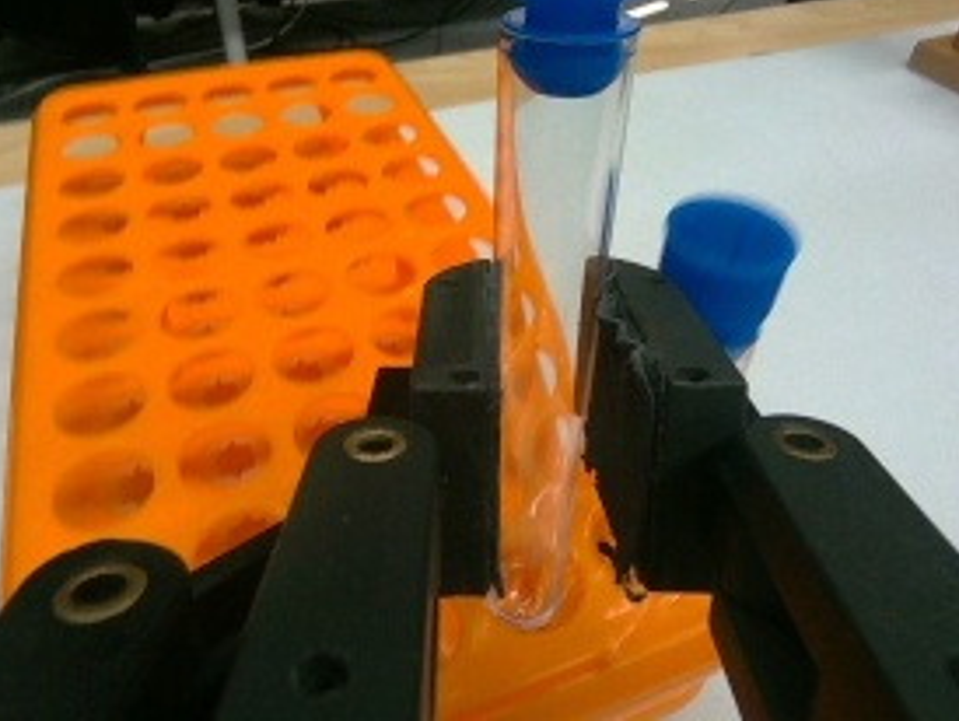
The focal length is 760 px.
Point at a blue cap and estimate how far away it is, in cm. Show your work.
Pixel: (726, 257)
Opposite edges: (665, 240), (775, 294)
Size in pixels = √((775 - 665)² + (294 - 240)²) = 123 px
True size ≈ 1.5 cm
Depth = focal length · true size / size in pixels = 760 · 1.5 / 123 = 9.3 cm
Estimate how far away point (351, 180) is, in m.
0.231
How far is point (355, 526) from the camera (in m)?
0.061
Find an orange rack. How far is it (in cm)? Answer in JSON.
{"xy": [257, 201], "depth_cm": 22.2}
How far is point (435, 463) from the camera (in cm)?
7.0
